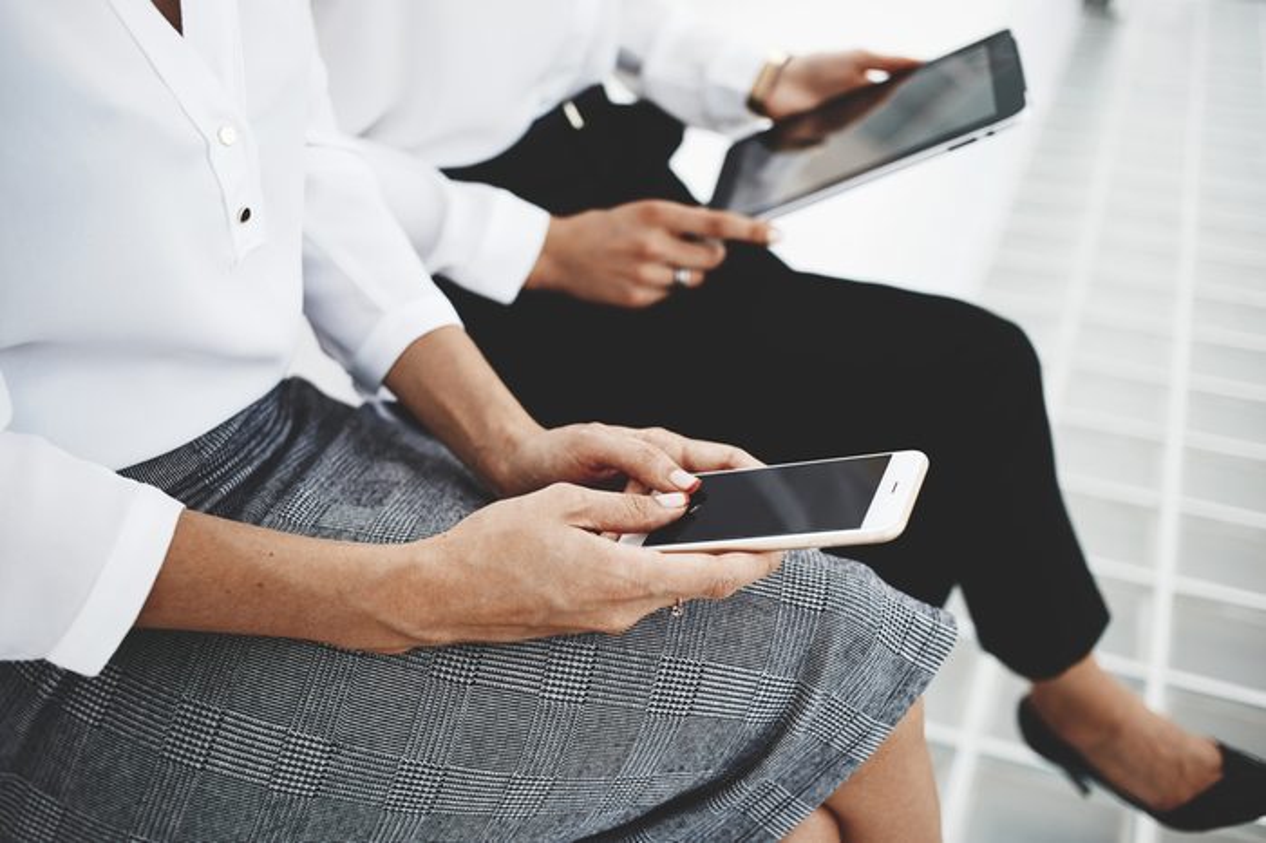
the black tablet near [878, 129] longest dimension:
0.215 meters
distance camera to the black tablet near [878, 129]:
1.140 meters
